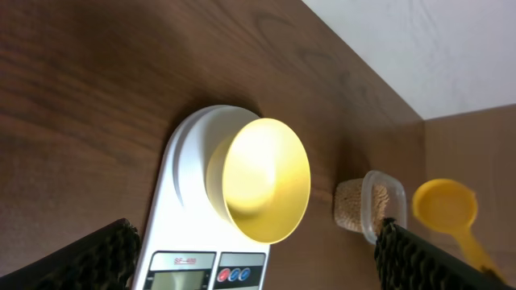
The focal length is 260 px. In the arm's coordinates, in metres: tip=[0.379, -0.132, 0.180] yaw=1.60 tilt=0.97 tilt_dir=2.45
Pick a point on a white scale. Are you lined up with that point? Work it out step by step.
White scale: at (199, 256)
Spot straight below the gripper: (108, 214)
Offset right in the picture ≈ 0.081 m
Offset up in the picture ≈ -0.040 m
Picture right, in the arm's axes = (cos(yaw), sin(yaw)) = (cos(1.60), sin(1.60)) = (-0.029, 1.000)
Picture up, in the arm's axes = (-sin(yaw), cos(yaw)) = (-1.000, -0.029)
Move = offset right × picture right + offset up × picture up = 0.081 × (-0.029, 1.000) + (-0.040) × (-1.000, -0.029) = (0.038, 0.082) m
Target = tip + move = (0.379, -0.132) + (0.038, 0.082) = (0.417, -0.050) m
Distance to move = √(0.038² + 0.082²) = 0.090 m
Lined up (within 0.02 m)? 0.090 ≥ 0.02, so no
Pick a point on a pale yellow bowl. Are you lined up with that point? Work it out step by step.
Pale yellow bowl: at (259, 168)
Spot straight below the gripper: (108, 214)
Offset right in the picture ≈ 0.136 m
Offset up in the picture ≈ 0.050 m
Picture right, in the arm's axes = (cos(yaw), sin(yaw)) = (cos(1.60), sin(1.60)) = (-0.029, 1.000)
Picture up, in the arm's axes = (-sin(yaw), cos(yaw)) = (-1.000, -0.029)
Move = offset right × picture right + offset up × picture up = 0.136 × (-0.029, 1.000) + 0.050 × (-1.000, -0.029) = (-0.054, 0.135) m
Target = tip + move = (0.379, -0.132) + (-0.054, 0.135) = (0.325, 0.003) m
Distance to move = √((-0.054)² + 0.135²) = 0.145 m
Lined up (within 0.02 m)? 0.145 ≥ 0.02, so no
